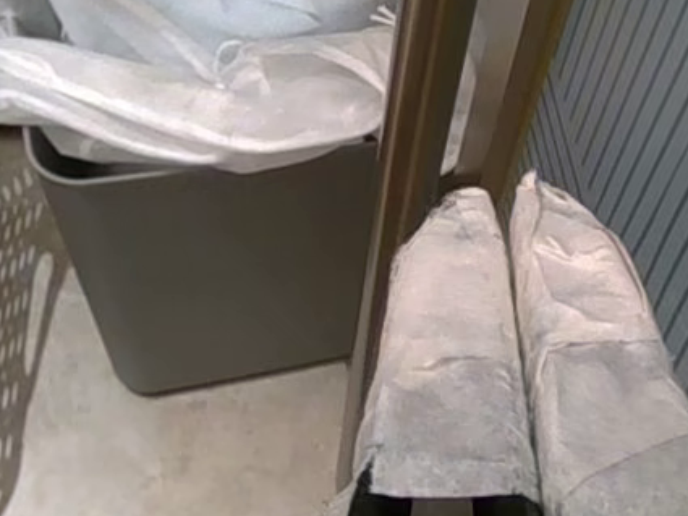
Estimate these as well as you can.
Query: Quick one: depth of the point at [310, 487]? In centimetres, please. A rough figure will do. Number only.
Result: 78
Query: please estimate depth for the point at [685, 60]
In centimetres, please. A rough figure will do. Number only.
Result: 32
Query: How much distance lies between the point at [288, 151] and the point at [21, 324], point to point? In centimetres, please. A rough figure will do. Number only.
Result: 40
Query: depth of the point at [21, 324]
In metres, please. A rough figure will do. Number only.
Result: 0.84
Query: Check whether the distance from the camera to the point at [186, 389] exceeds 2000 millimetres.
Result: No.
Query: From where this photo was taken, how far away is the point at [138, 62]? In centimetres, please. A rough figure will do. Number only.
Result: 61
